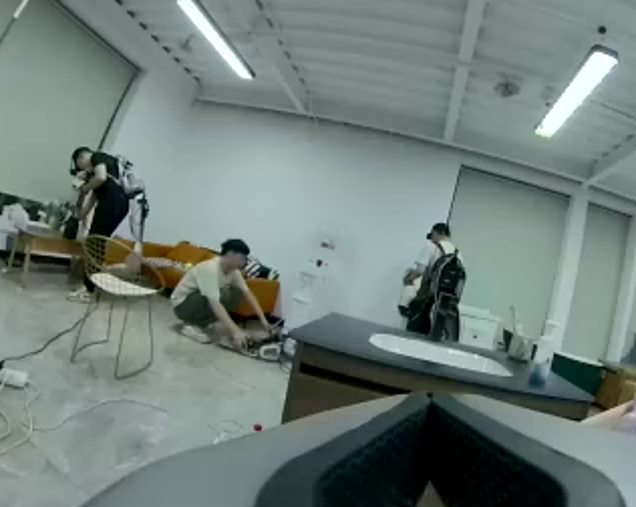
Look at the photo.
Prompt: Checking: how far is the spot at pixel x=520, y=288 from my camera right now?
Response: 3.150m

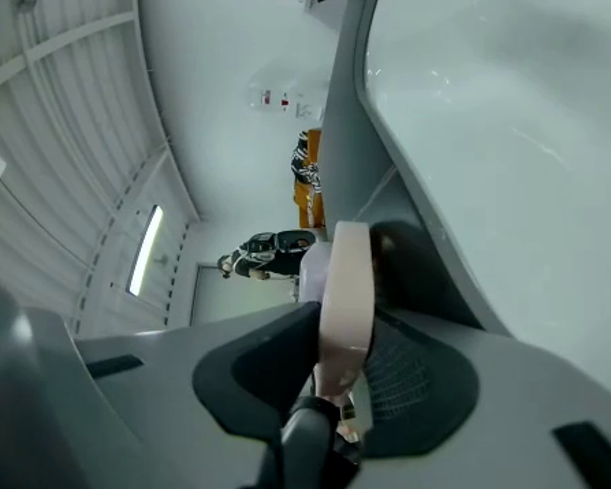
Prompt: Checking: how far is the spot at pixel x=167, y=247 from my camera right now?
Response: 3.590m

